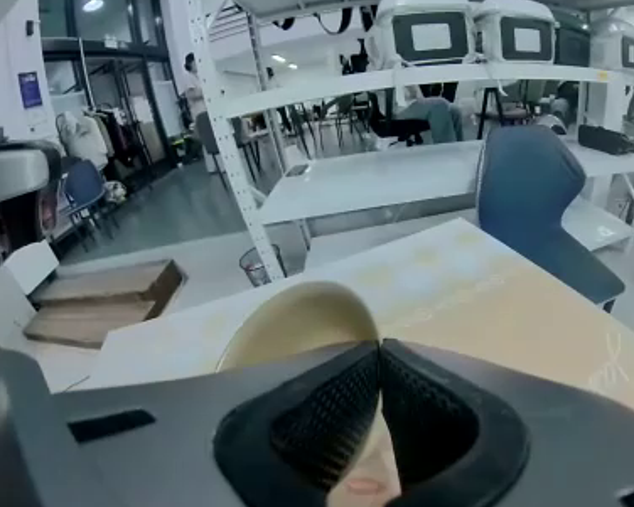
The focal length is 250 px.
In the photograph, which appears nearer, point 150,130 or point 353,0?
point 353,0

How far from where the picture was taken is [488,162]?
0.645 meters

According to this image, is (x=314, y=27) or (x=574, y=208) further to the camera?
(x=314, y=27)

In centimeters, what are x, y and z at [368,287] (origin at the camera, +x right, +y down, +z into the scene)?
(6.3, 4.3, 31.6)

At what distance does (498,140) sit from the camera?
63.8 centimetres

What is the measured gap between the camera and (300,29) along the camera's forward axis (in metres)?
4.875

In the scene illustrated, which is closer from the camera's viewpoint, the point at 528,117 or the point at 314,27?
the point at 528,117

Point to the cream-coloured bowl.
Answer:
(292, 320)

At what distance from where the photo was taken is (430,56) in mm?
558

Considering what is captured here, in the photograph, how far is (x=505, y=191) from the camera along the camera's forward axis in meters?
0.659

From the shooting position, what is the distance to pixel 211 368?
27.9 centimetres

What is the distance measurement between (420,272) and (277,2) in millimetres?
1253

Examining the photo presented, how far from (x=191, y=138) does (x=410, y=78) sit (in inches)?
212.34

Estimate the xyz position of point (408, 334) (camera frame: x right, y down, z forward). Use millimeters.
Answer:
(89, 84, 242)

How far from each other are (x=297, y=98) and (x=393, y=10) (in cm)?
38.5

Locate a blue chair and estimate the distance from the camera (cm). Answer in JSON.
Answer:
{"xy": [537, 192], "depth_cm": 64.2}

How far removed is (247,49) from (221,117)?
261.76 inches

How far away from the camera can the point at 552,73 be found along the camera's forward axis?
0.471 meters

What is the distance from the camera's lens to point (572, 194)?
1.980 feet
